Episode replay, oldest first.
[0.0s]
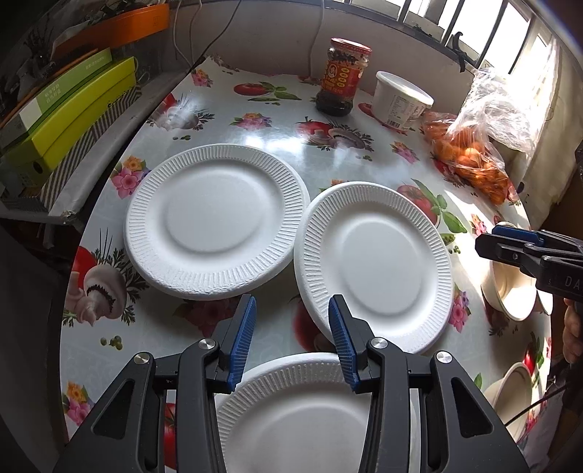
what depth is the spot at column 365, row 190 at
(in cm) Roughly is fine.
22 centimeters
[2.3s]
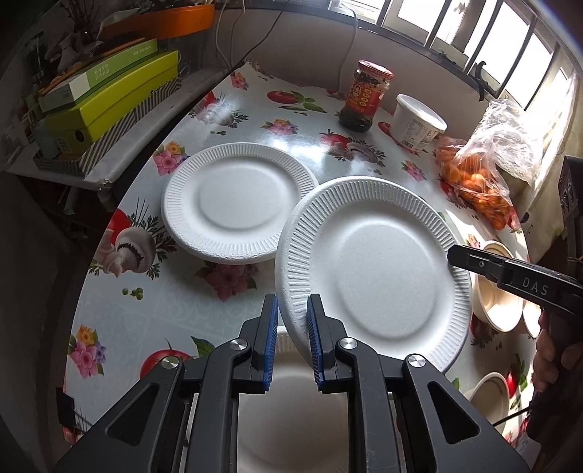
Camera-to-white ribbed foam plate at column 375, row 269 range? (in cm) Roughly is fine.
16 centimeters
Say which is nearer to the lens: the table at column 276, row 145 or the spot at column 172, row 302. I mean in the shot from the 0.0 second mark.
The spot at column 172, row 302
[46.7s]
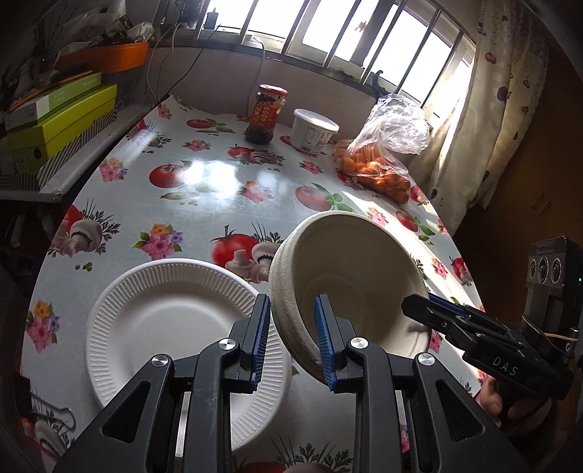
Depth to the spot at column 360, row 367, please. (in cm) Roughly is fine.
7 centimeters
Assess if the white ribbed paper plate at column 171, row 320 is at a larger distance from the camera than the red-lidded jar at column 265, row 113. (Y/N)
N
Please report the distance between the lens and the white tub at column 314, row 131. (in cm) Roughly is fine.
47 centimeters
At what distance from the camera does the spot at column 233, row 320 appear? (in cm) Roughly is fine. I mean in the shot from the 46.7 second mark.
19 centimeters
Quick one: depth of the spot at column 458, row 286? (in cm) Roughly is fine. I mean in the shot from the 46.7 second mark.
38 centimeters
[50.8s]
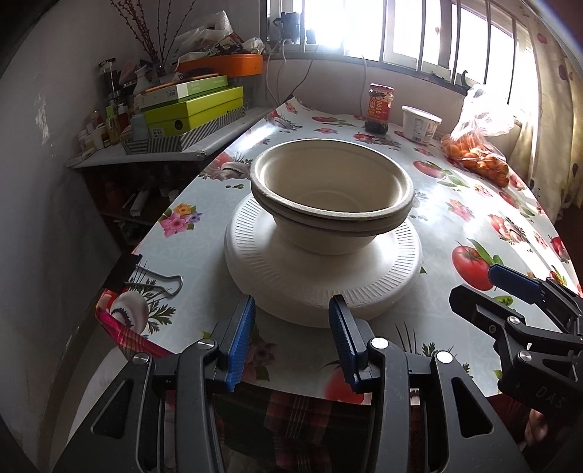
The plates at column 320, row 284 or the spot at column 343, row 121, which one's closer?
The plates at column 320, row 284
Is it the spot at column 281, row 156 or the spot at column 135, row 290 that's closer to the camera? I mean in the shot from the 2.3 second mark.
The spot at column 135, row 290
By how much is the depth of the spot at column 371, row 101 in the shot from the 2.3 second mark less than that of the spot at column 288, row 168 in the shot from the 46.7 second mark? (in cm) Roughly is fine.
12 centimeters
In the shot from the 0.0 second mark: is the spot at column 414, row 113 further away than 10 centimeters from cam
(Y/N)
Y
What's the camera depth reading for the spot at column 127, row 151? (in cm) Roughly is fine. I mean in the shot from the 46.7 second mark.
29 centimeters
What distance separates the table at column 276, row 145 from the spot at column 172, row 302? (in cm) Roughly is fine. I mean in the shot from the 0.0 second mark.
22 centimeters
